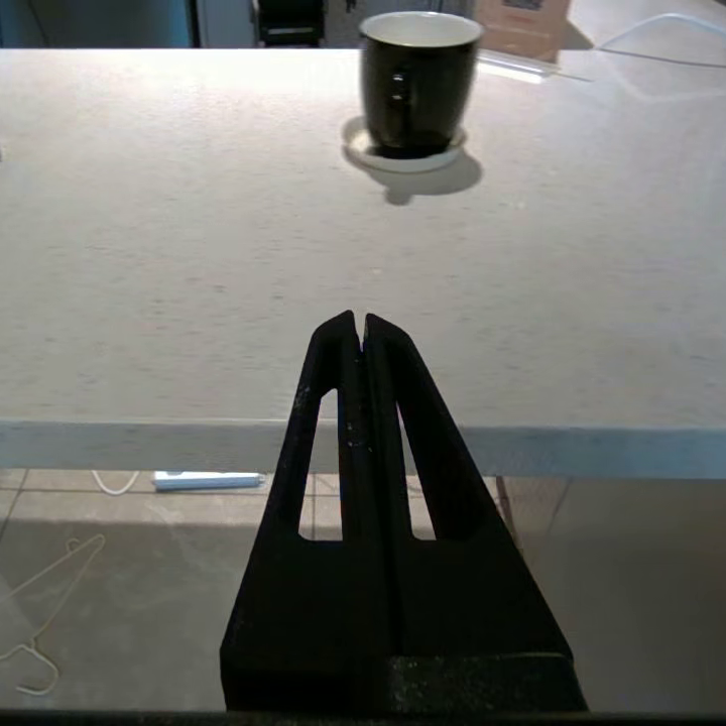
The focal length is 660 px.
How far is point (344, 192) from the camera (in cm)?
50.6
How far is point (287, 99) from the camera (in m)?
0.651
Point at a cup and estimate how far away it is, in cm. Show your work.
Pixel: (420, 43)
Edges: (361, 86), (471, 84)
Apparent size = sqrt((471 - 361)^2 + (86 - 84)^2) = 110 px
True size: about 8.2 cm
Distance = focal length * true size / apparent size = 660 * 8.2 / 110 = 49.2 cm
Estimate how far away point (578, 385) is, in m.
0.345
